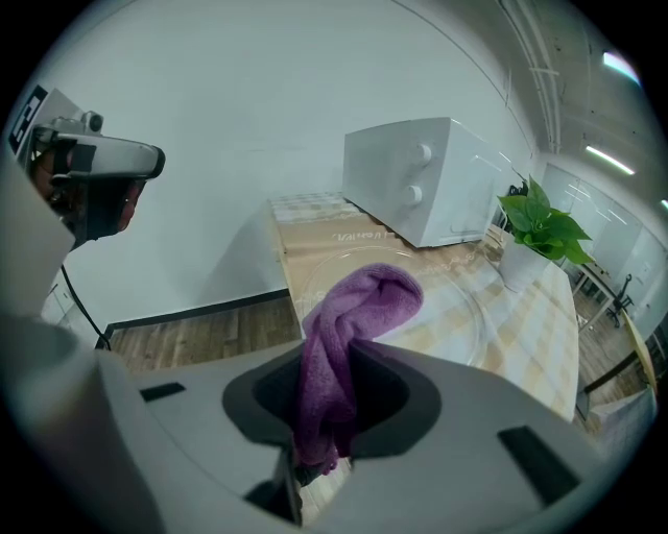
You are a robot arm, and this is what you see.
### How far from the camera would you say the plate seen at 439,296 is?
About 210 millimeters from the camera.

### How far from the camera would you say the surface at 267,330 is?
About 951 millimeters from the camera.

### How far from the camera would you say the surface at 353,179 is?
About 515 millimeters from the camera.

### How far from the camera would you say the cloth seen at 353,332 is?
About 98 millimeters from the camera.

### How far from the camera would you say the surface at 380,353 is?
About 78 millimeters from the camera.

